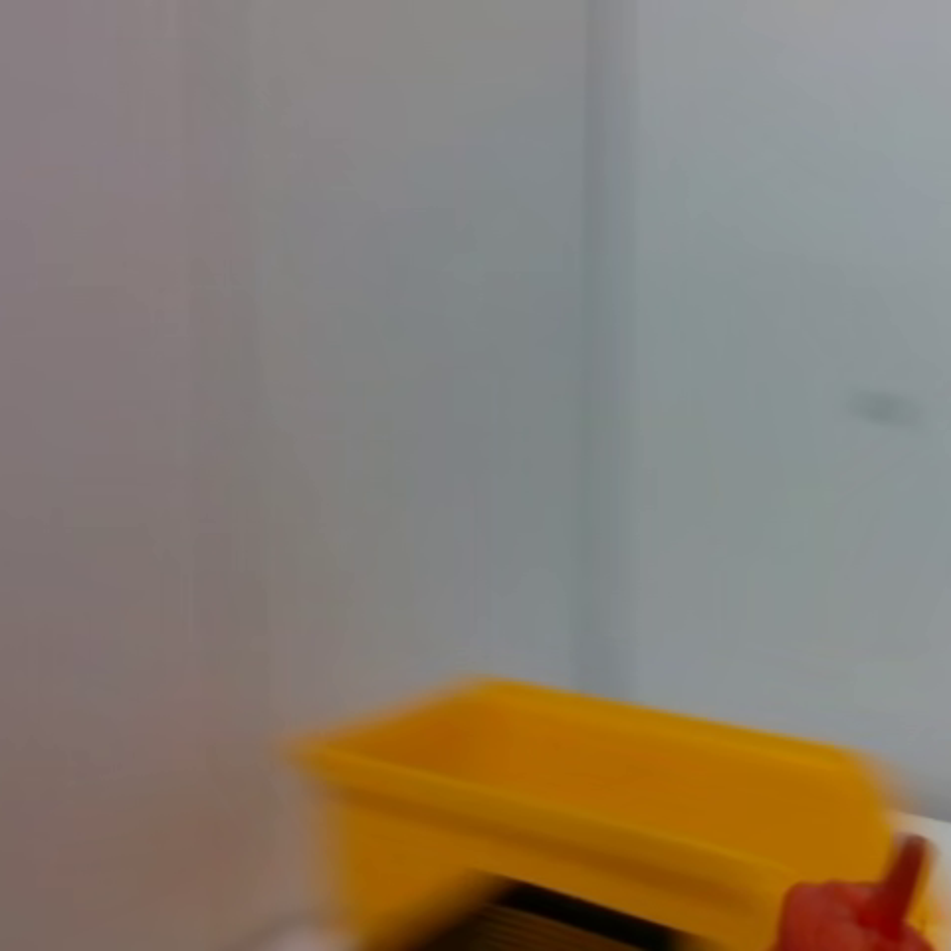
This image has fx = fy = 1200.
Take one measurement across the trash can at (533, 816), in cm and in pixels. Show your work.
Real size ≈ 22.1 cm
Opposite edges: (327, 816), (892, 816)
Size in the image = 892 − 327 = 565 px
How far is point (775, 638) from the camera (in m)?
0.835
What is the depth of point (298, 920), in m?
0.567
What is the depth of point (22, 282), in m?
0.408
